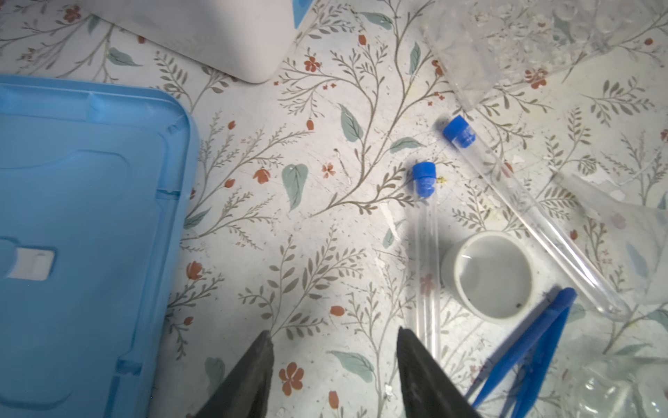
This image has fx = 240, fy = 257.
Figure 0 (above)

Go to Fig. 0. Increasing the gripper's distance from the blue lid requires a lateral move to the left.
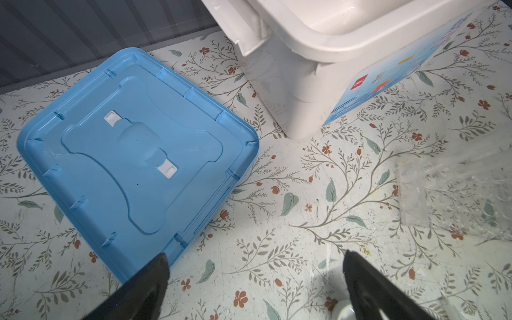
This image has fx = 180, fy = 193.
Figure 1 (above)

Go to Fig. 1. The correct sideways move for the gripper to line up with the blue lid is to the left.
